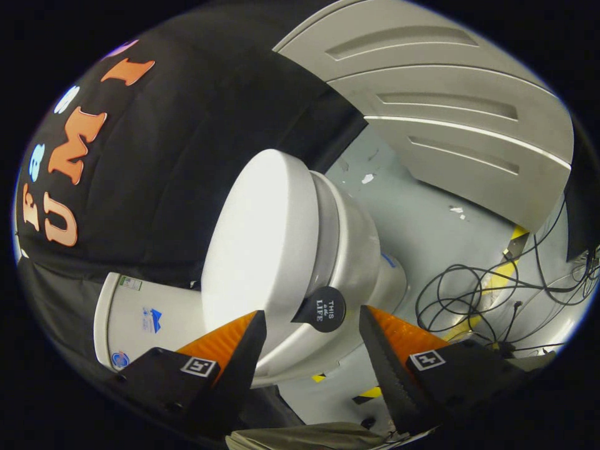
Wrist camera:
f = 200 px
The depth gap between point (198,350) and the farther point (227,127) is 60.5 cm.
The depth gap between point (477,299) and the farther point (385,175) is 34.5 cm.
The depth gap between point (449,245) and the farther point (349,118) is 37.1 cm.
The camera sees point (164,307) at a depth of 38.3 cm.
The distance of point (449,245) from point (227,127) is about 88.4 cm.
